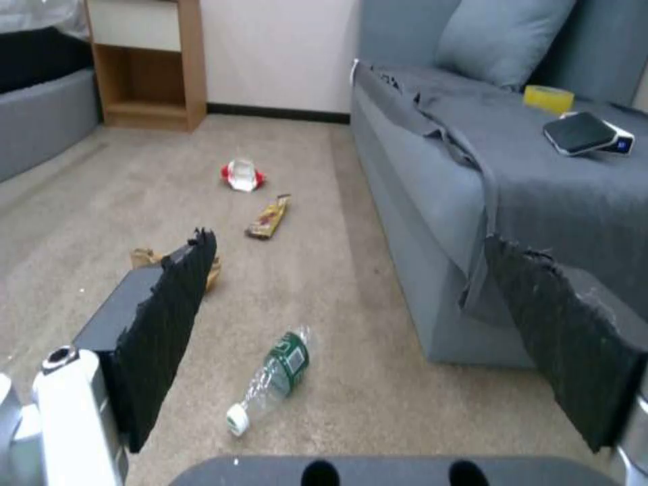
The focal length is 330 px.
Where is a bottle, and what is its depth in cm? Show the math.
Position in the image: (273, 378)
Edges: (256, 373), (288, 395)
Apparent size = √((288 − 256)² + (395 − 373)²) = 39 px
Physical size ≈ 6.3 cm
Distance from the camera = focal length × physical size / apparent size = 330 × 6.3 / 39 = 53.3 cm
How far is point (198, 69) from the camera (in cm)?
167.2
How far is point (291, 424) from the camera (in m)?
0.530
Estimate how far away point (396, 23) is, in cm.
161.9
